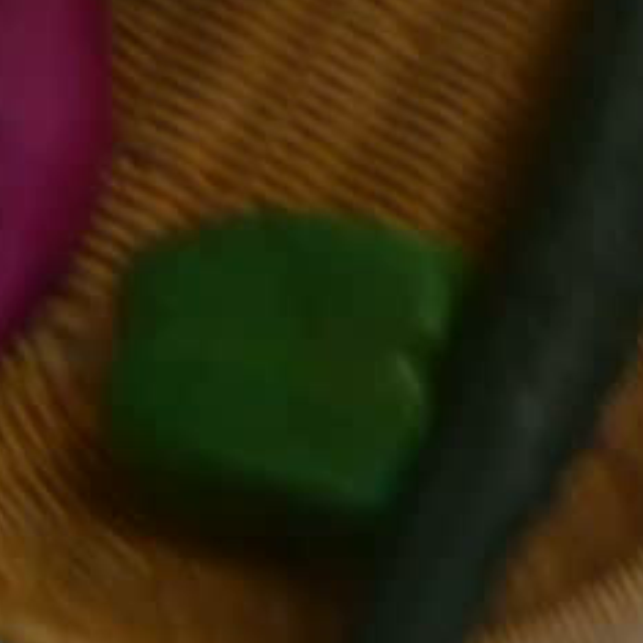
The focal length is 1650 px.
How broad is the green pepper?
70 millimeters
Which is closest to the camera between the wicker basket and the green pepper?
The green pepper
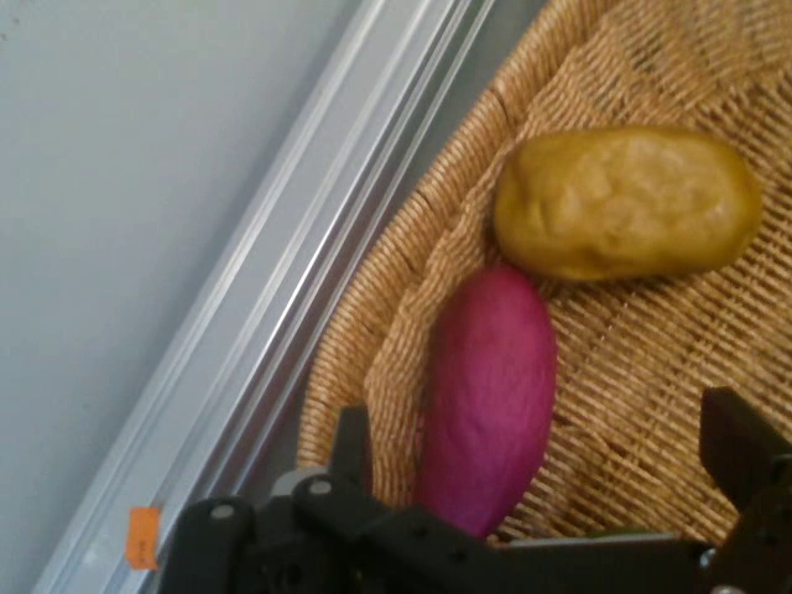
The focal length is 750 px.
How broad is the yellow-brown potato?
51 millimeters
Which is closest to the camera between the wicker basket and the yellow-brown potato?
The yellow-brown potato
